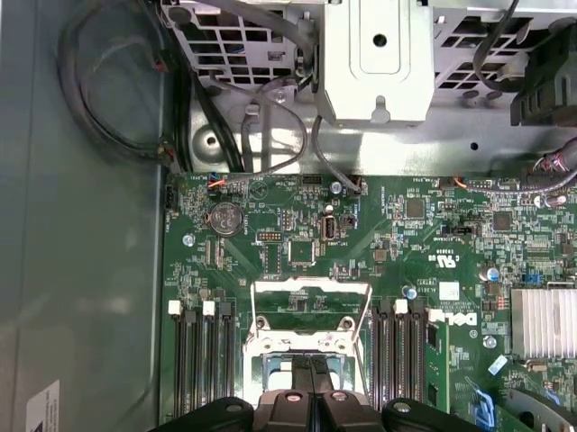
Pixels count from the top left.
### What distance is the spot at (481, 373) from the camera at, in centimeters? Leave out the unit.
22.8

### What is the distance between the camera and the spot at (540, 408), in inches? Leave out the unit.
7.1

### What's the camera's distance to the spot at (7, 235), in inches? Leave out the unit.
4.0

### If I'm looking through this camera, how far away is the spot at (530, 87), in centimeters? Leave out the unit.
18.1

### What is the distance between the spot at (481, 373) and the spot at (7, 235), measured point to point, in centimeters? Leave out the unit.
25.9

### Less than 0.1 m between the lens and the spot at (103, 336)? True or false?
False

